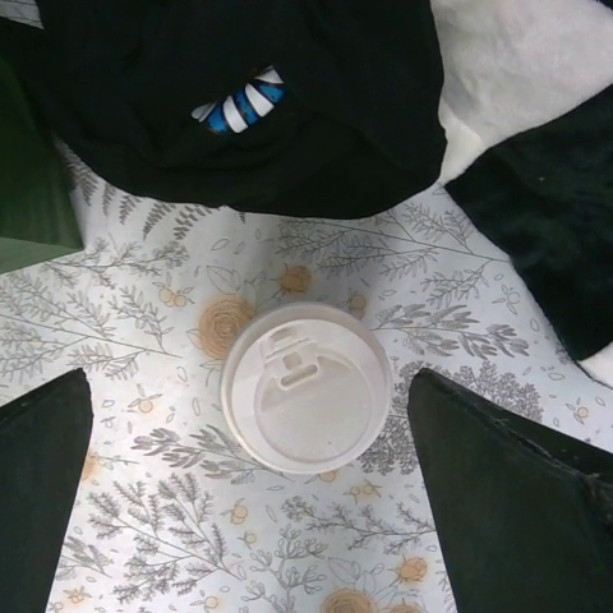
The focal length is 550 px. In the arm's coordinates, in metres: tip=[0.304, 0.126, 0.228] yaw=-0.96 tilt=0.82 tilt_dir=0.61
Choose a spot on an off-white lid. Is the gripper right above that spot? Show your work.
Off-white lid: pixel (304, 379)
Spot straight below the gripper: (252, 335)
Gap right in the picture ~ 0.026 m
Gap up in the picture ~ -0.022 m
Picture right, in the arm's axes = (cos(yaw), sin(yaw)) = (cos(-0.96), sin(-0.96)) = (0.574, -0.819)
Picture up, in the arm's axes = (-sin(yaw), cos(yaw)) = (0.819, 0.574)
Move = gap right * picture right + gap up * picture up = 0.026 * (0.574, -0.819) + (-0.022) * (0.819, 0.574) = (-0.003, -0.034) m
Goal = tip + move = (0.304, 0.126) + (-0.003, -0.034) = (0.301, 0.092) m
Length of the move = sqrt((-0.003)**2 + (-0.034)**2) = 0.034 m
Lined up (within 0.02 m)? 0.034 >= 0.02, so no
